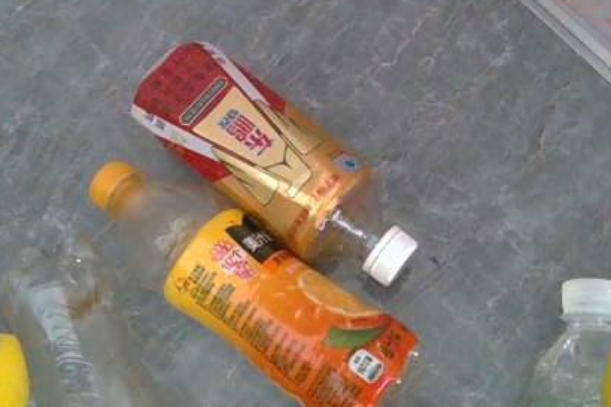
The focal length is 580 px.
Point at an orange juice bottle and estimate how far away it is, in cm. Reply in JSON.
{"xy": [331, 351], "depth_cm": 27.1}
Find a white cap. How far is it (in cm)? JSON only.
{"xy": [385, 261], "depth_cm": 30.5}
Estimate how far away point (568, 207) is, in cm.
35.3
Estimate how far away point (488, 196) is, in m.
0.361
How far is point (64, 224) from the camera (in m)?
0.377
